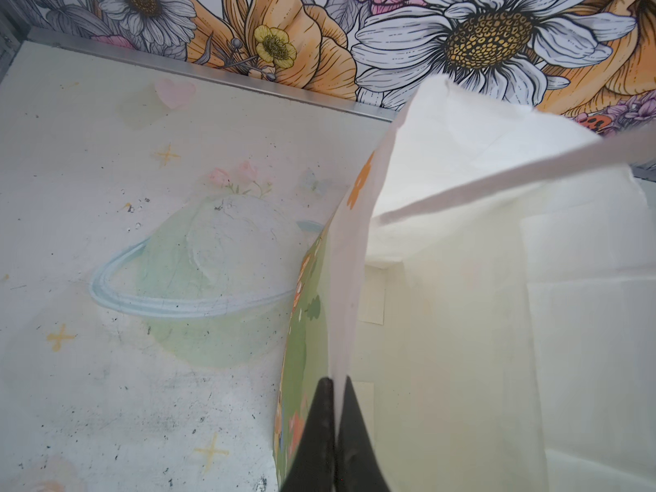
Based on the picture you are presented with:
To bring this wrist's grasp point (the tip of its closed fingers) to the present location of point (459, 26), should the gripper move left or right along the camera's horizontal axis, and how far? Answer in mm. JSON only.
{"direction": "right", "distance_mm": 167}

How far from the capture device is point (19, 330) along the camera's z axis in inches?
11.19

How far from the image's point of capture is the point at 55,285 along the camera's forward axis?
0.984ft

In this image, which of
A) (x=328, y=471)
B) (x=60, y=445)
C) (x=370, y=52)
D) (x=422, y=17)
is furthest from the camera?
(x=370, y=52)

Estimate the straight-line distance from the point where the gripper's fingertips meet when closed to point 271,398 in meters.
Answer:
0.247

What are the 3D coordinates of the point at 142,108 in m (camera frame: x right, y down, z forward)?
(-0.248, -0.173, 0.373)

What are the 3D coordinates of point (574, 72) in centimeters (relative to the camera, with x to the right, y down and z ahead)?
(35.8, -23.5, 38.2)

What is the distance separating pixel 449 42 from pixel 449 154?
1.043 feet

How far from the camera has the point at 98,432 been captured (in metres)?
0.275

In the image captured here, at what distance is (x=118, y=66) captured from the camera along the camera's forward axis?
38.3 centimetres

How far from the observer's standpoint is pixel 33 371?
0.278m

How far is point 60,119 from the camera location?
34.8 cm

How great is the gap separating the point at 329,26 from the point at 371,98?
130 mm

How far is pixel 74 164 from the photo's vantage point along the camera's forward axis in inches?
13.23

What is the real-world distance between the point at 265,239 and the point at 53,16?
1.356ft

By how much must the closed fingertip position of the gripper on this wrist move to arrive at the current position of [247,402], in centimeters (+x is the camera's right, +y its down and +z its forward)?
(-8.7, 10.8, 20.9)

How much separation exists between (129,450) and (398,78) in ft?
1.770

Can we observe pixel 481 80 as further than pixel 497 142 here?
Yes

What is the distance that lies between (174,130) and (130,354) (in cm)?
26.1

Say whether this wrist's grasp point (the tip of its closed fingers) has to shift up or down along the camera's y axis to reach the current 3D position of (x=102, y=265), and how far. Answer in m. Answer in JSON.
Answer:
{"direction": "up", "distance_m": 0.028}

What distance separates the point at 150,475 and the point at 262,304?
177 mm

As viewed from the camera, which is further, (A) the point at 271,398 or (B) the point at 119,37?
(B) the point at 119,37

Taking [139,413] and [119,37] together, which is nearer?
[139,413]

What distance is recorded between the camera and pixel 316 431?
7.1cm

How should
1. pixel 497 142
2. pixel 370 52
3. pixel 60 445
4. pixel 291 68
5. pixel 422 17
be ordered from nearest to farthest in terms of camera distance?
pixel 497 142
pixel 60 445
pixel 422 17
pixel 370 52
pixel 291 68

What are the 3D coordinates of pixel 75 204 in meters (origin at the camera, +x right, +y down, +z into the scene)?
(-0.290, -0.045, 0.324)

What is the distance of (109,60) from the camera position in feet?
1.252
